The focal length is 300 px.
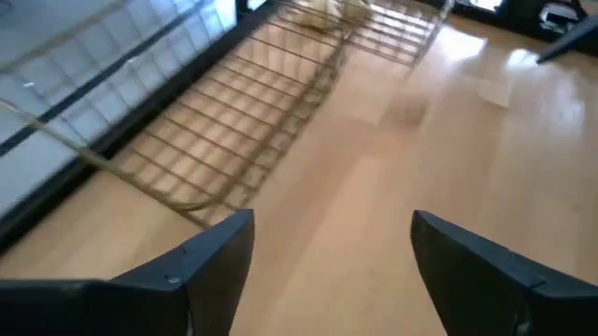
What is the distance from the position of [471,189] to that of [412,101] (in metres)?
0.140

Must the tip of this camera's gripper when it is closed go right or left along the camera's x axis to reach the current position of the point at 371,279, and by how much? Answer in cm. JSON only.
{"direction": "right", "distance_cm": 5.4}

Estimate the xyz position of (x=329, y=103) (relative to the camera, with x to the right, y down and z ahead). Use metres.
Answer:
(0.036, -0.089, 0.397)

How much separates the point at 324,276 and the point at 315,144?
15.3 cm

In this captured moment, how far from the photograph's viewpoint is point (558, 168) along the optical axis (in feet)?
1.159

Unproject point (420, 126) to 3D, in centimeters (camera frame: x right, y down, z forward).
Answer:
(15.1, -5.7, 38.1)

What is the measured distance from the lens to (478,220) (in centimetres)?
31.4

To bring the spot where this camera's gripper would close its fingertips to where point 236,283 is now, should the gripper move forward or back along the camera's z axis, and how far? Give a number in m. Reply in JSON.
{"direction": "back", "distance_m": 0.019}

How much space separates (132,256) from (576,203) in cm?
46.5

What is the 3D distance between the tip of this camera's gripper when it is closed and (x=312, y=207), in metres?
0.208

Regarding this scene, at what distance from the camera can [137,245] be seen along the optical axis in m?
0.289

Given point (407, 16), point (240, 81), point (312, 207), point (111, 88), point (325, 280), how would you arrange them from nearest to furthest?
point (325, 280) → point (312, 207) → point (111, 88) → point (240, 81) → point (407, 16)

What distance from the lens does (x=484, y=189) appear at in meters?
0.334

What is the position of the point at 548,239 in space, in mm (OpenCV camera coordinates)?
(253, 70, 305)

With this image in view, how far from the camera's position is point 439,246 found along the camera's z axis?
0.083 meters

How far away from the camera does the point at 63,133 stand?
0.326 meters

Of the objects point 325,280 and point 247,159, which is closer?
point 325,280

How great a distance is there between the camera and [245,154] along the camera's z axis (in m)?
0.349

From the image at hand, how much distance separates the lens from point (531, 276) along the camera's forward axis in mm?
61

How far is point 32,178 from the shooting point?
0.993 ft

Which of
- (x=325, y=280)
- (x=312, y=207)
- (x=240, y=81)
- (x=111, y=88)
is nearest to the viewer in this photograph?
(x=325, y=280)

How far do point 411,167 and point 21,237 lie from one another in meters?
0.406

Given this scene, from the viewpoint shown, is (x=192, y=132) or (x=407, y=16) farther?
(x=407, y=16)

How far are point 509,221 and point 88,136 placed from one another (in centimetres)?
46.0

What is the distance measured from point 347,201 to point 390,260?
2.87 inches

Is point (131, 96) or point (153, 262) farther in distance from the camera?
point (131, 96)

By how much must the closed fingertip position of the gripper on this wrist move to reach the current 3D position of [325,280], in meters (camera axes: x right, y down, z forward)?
(0.012, 0.082, 0.168)
